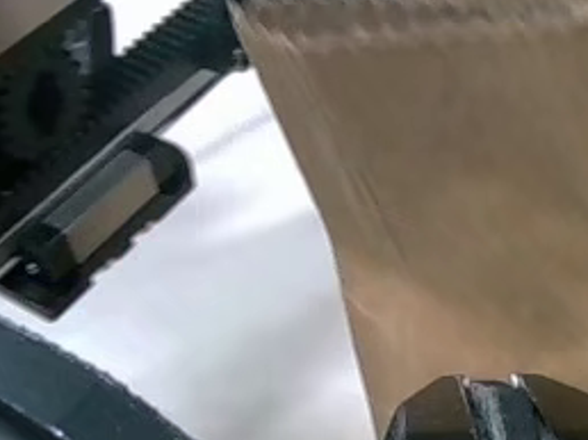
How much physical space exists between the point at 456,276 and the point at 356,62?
0.90 inches

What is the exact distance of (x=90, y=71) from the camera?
0.15 m

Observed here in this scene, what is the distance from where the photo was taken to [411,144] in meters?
0.09

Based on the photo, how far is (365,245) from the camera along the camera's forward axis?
0.335ft

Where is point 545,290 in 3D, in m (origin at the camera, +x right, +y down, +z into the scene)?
(0.024, 0.007, 0.082)

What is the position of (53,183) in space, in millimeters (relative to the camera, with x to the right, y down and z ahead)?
(-34, -5, 133)

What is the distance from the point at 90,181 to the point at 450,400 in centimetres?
7.7

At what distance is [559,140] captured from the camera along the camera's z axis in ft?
0.25

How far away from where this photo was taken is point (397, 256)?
9.7 centimetres

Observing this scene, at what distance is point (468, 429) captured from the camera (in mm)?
72

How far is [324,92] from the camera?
3.54 inches

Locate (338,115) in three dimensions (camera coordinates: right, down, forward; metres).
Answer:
(0.005, -0.010, 0.091)

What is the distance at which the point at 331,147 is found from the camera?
0.314 feet

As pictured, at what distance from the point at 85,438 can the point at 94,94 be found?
0.07 meters

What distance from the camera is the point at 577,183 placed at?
7.7 centimetres
